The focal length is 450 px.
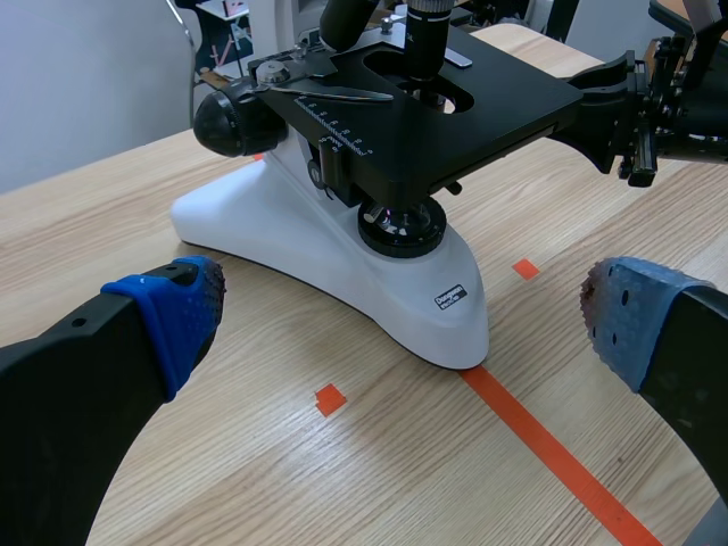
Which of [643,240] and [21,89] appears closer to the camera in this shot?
[643,240]

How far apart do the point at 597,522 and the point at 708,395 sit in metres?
0.255

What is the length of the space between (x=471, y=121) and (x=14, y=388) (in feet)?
0.747

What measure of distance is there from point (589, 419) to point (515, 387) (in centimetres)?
5.6

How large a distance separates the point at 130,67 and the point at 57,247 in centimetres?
102.1

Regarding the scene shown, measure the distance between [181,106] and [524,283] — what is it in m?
1.330

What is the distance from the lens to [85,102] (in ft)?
3.808

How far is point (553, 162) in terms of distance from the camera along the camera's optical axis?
1.704 feet

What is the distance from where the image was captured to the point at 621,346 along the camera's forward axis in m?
0.099

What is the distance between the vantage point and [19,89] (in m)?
1.034

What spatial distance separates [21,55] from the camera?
100.3 centimetres

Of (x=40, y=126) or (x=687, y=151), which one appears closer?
(x=687, y=151)

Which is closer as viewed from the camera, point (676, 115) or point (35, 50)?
point (676, 115)

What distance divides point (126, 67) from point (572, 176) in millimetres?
1214

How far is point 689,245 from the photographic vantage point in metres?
0.440

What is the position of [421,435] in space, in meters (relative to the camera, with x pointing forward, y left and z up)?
(0.313, -0.037, -0.108)

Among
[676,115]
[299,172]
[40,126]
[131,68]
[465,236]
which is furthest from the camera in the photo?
[131,68]

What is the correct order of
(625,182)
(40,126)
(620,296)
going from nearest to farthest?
(620,296), (625,182), (40,126)

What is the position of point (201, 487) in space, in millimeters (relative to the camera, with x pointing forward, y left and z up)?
(288, 108, -134)

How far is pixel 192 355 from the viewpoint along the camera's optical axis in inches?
4.02

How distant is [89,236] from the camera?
1.401 ft

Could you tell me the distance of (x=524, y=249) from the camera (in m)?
0.429

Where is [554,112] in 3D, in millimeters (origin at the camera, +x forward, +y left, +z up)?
(244, -102, 93)
